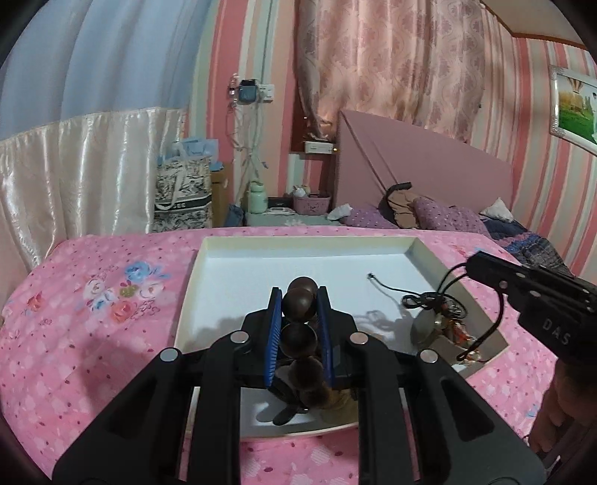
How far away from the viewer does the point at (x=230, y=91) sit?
Close to 93.4 cm.

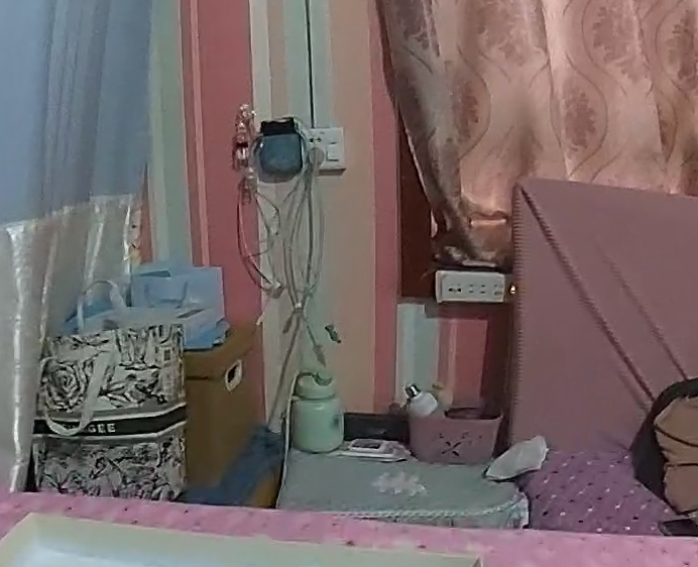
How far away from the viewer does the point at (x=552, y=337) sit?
Close to 116.0 cm.

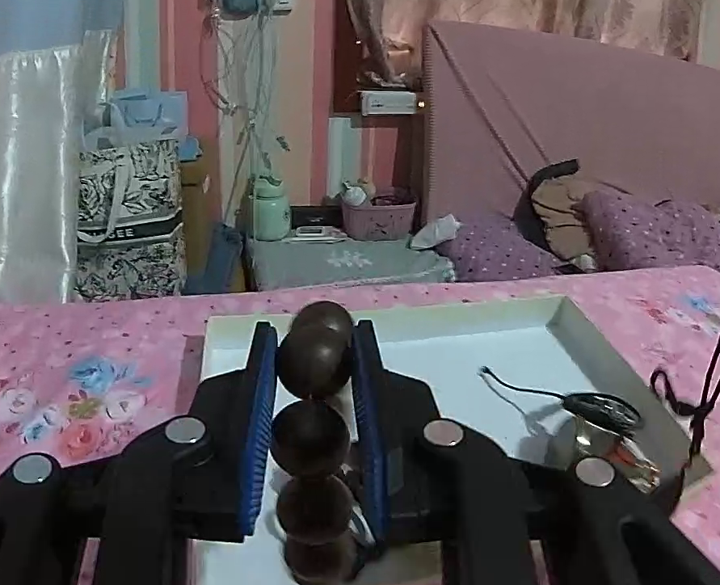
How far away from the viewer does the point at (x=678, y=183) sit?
Close to 146.6 cm.

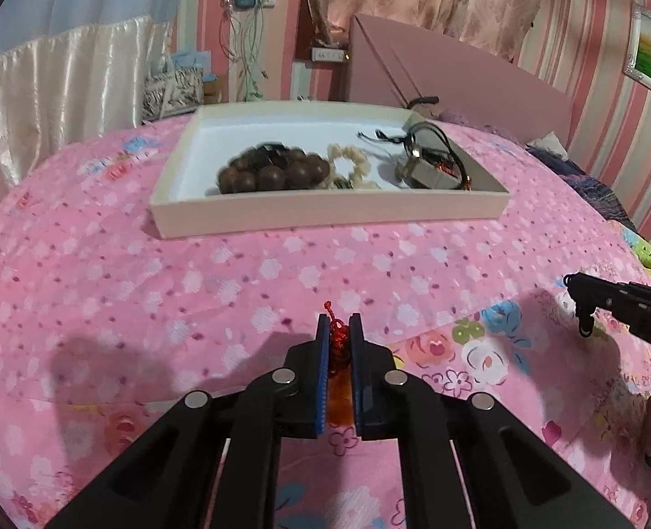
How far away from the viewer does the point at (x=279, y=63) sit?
Close to 100.3 cm.

